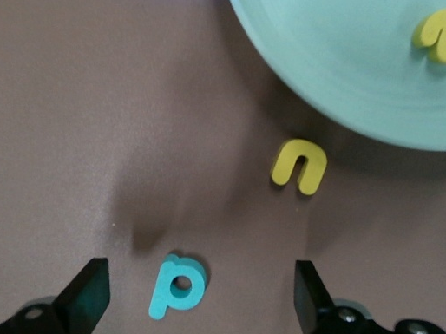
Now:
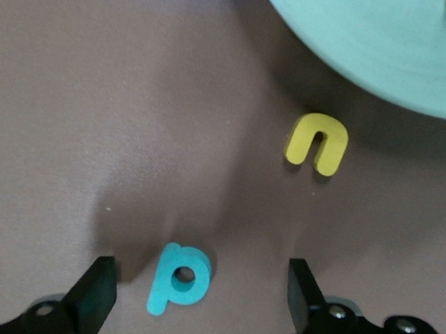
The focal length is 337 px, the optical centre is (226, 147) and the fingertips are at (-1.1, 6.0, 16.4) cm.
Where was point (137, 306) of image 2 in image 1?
[140, 311]
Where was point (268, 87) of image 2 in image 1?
[255, 114]
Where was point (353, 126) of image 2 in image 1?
[331, 150]
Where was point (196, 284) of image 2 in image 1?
[193, 291]
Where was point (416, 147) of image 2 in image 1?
[388, 169]
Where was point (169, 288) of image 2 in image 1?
[168, 295]
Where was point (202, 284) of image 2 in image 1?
[198, 292]
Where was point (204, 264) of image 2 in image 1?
[199, 273]
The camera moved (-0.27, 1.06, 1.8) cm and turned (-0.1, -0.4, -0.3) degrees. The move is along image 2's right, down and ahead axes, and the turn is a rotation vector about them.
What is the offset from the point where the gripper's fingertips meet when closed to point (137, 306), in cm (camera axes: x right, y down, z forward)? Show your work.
In image 1: (140, 311)
Lens distortion: small
Without the rotation = (140, 311) rotated by (0.1, 0.4, 0.3) degrees = (142, 310)
Disparity in x = 142 - 137 = 5 px, too small to triangulate
Estimated depth ≈ 15.8 cm
Right of the camera = (x - centre x) · depth / focal length = (137 - 226) · 15.8 / 337 = -4.2 cm
Down from the camera = (y - centre y) · depth / focal length = (306 - 147) · 15.8 / 337 = 7.5 cm
Offset = (right, down, depth) - fingertips = (-4.2, 7.5, 15.8) - (-1.1, 6.0, 16.4) = (-3.1, 1.5, -0.6) cm
Between the fingers? maybe
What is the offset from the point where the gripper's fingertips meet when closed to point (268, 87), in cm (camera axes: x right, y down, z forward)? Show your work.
In image 1: (255, 114)
Lens distortion: small
Without the rotation = (255, 114) rotated by (0.1, 0.4, 0.3) degrees = (258, 114)
Disparity in y = 114 - 87 = 27 px
Pixels from centre = 114 - 147 = -33 px
Depth = (focal length · move down - pixels from centre · move ahead) / disparity = (337 · 1.06 - (-33) · 1.8) / 27 = (357.22 - (-59.4)) / 27 = 416.62 / 27 = 15.4 cm
Right of the camera = (x - centre x) · depth / focal length = (268 - 226) · 15.4 / 337 = 1.9 cm
Down from the camera = (y - centre y) · depth / focal length = (87 - 147) · 15.4 / 337 = -2.7 cm
Offset = (right, down, depth) - fingertips = (1.9, -2.7, 15.4) - (-1.1, 6.0, 16.4) = (3.0, -8.7, -1.0) cm
Between the fingers? no
